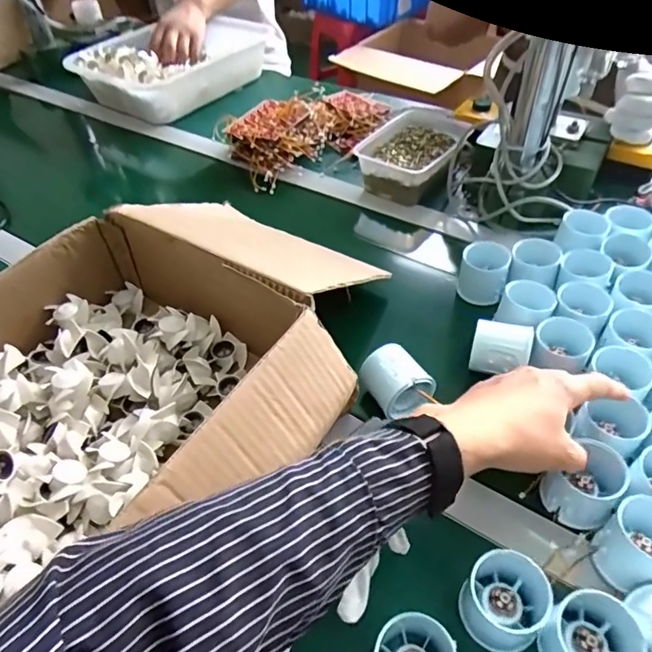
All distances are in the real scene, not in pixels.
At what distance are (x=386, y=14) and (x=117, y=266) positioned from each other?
2.263 m

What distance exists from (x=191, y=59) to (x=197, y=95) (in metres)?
0.089

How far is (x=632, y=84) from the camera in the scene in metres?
0.625

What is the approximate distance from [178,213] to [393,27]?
2.271 metres

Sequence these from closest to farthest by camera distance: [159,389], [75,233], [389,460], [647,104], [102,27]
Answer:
1. [389,460]
2. [159,389]
3. [75,233]
4. [647,104]
5. [102,27]

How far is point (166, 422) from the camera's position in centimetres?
44.0

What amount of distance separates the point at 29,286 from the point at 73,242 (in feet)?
0.208

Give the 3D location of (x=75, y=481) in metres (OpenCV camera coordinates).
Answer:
(-0.199, 0.124, 0.406)

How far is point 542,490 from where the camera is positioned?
0.431 m

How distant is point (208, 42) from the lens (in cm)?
112.8

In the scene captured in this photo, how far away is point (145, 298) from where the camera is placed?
590 millimetres

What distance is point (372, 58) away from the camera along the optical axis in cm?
208.7

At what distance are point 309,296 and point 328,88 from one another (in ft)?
2.478

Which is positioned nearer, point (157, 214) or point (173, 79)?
point (157, 214)

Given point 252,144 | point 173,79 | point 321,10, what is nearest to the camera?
point 252,144

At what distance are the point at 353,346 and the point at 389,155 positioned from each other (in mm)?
343

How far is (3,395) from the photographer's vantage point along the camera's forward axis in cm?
45.1

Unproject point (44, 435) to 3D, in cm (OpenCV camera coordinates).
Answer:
(-26.1, 10.1, 47.4)

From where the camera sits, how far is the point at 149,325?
0.548m

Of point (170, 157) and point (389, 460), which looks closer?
point (389, 460)

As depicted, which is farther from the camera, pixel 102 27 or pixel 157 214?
pixel 102 27

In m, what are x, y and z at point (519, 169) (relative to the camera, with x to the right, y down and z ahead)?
(0.248, -0.200, 0.655)

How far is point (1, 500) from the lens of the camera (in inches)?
15.71
